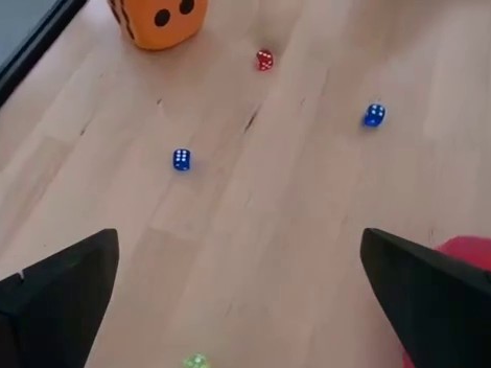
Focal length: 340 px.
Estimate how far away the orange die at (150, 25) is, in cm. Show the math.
True span: about 8.1 cm
Opposite edges: (120, 25), (202, 25)
Apparent span = 202 - 120 = 82 px
Depth = focal length * true span / apparent span = 340 * 8.1 / 82 = 33.6 cm
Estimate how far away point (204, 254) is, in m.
0.256
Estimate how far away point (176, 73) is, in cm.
33.6
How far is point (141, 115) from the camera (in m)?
0.315
